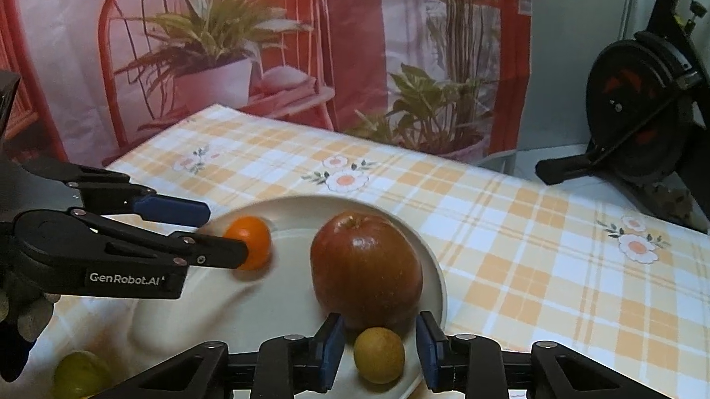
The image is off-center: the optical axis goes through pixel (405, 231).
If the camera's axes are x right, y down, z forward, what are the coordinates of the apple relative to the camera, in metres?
(-0.007, 0.016, 0.184)
